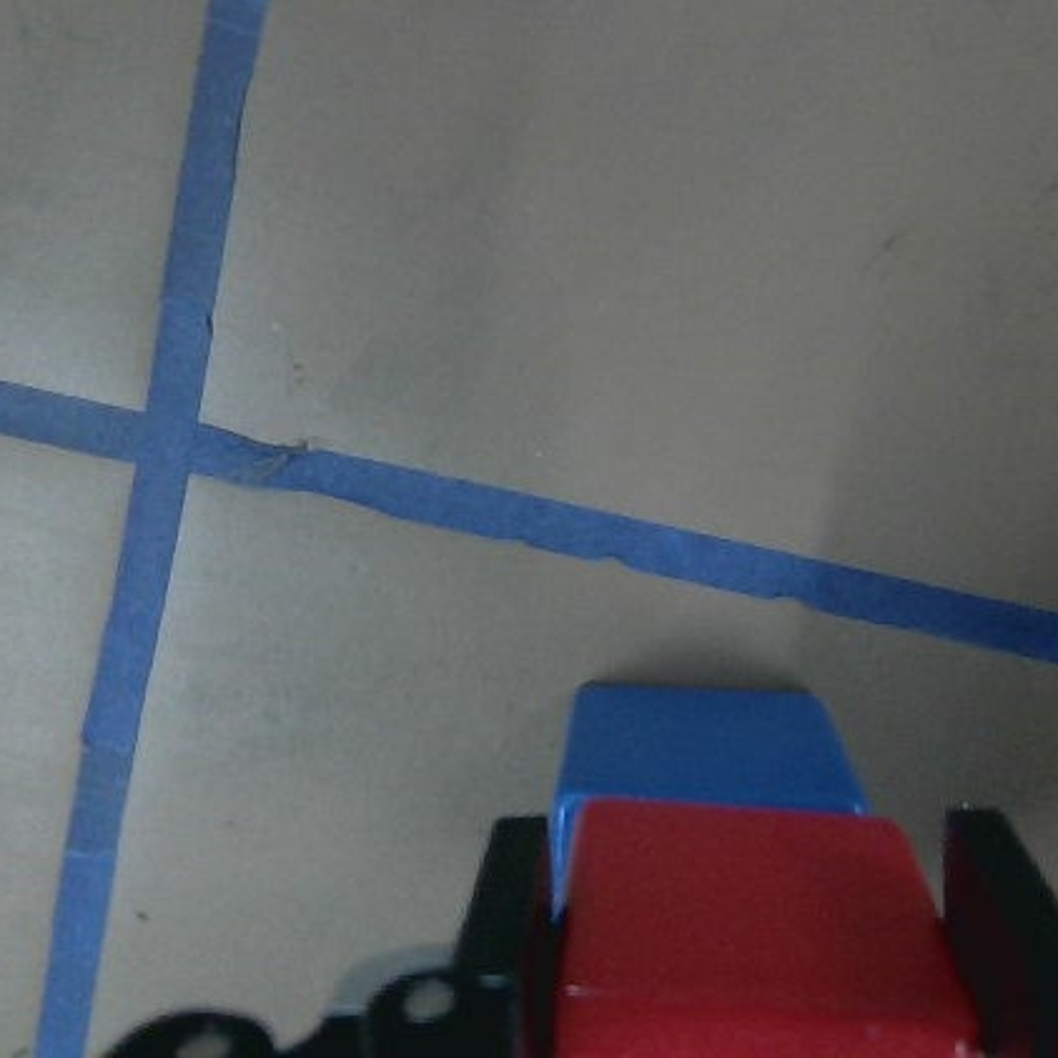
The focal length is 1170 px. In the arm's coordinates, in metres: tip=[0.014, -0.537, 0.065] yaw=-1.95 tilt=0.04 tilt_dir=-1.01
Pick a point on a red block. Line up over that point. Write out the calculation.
Red block: pixel (730, 931)
Spot straight below the gripper: (745, 876)
Offset right in the picture ~ -0.004 m
Offset up in the picture ~ -0.001 m
Picture right, in the arm's axes = (cos(yaw), sin(yaw)) = (cos(-1.95), sin(-1.95)) = (-0.370, -0.929)
Picture up, in the arm's axes = (-sin(yaw), cos(yaw)) = (0.929, -0.370)
Move = offset right * picture right + offset up * picture up = -0.004 * (-0.370, -0.929) + (-0.001) * (0.929, -0.370) = (0.001, 0.004) m
New position = tip + move = (0.014, -0.537) + (0.001, 0.004) = (0.015, -0.533) m
Distance to move = sqrt(0.001**2 + 0.004**2) = 0.004 m
Already lined up (within 0.02 m)? 0.004 < 0.02, so yes
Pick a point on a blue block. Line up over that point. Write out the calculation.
Blue block: pixel (640, 743)
Spot straight below the gripper: (745, 876)
Offset right in the picture ~ -0.014 m
Offset up in the picture ~ 0.005 m
Picture right, in the arm's axes = (cos(yaw), sin(yaw)) = (cos(-1.95), sin(-1.95)) = (-0.370, -0.929)
Picture up, in the arm's axes = (-sin(yaw), cos(yaw)) = (0.929, -0.370)
Move = offset right * picture right + offset up * picture up = -0.014 * (-0.370, -0.929) + 0.005 * (0.929, -0.370) = (0.010, 0.011) m
New position = tip + move = (0.014, -0.537) + (0.010, 0.011) = (0.024, -0.526) m
Distance to move = sqrt(0.010**2 + 0.011**2) = 0.015 m
Already lined up (within 0.02 m)? 0.015 < 0.02, so yes
